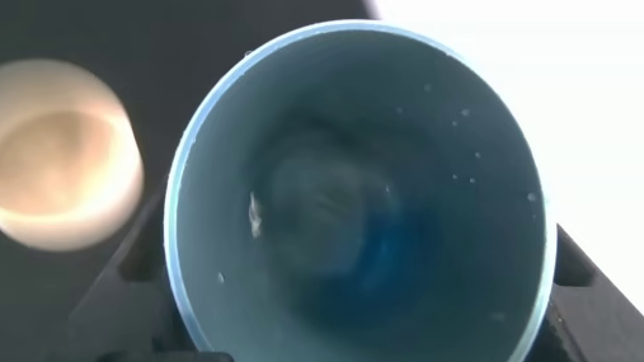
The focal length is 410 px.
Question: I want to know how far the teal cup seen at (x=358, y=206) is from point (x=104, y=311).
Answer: 91mm

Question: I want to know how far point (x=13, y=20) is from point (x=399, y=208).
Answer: 284mm

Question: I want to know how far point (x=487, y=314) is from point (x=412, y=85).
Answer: 51mm

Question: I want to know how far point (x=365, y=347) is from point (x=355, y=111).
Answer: 61mm

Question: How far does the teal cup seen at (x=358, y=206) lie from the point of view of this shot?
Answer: 145mm

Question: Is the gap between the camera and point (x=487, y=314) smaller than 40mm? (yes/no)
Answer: no

